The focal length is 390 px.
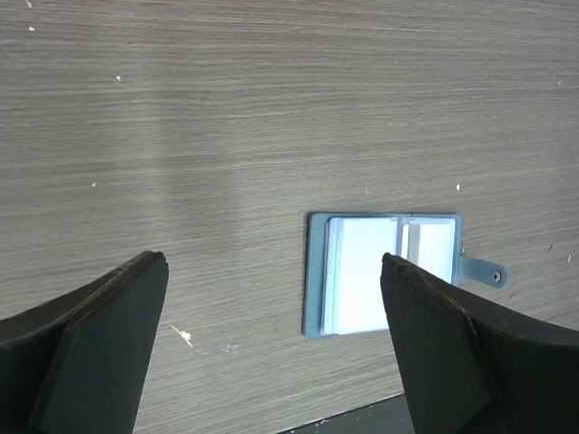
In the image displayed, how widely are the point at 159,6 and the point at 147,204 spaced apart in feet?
0.44

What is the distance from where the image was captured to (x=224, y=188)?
29.0cm

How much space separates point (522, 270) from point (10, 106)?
18.65 inches

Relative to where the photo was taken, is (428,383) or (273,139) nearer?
(428,383)

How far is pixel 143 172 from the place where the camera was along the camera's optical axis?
26.8 centimetres

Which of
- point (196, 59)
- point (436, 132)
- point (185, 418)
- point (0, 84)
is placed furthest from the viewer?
point (436, 132)

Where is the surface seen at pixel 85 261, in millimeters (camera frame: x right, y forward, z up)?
(-137, 259, -30)

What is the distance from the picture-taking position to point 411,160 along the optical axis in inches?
13.79

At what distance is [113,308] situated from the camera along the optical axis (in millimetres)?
98

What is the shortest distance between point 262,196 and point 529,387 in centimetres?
25.0

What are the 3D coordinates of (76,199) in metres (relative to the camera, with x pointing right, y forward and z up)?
(-0.140, 0.253, 0.012)

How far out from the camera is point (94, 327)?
0.289 feet

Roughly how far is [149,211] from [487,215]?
31.8cm

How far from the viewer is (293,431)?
331 millimetres

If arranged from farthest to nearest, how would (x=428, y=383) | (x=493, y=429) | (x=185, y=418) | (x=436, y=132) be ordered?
(x=436, y=132) > (x=185, y=418) > (x=428, y=383) > (x=493, y=429)

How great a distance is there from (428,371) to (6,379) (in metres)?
0.09

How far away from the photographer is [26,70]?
236mm

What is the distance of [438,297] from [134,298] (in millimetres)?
83

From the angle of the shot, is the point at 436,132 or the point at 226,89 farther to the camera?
the point at 436,132

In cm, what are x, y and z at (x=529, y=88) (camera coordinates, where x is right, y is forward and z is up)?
(24.3, 39.7, 13.1)

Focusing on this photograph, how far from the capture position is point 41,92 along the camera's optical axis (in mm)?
240

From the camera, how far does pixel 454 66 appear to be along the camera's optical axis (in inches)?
14.15
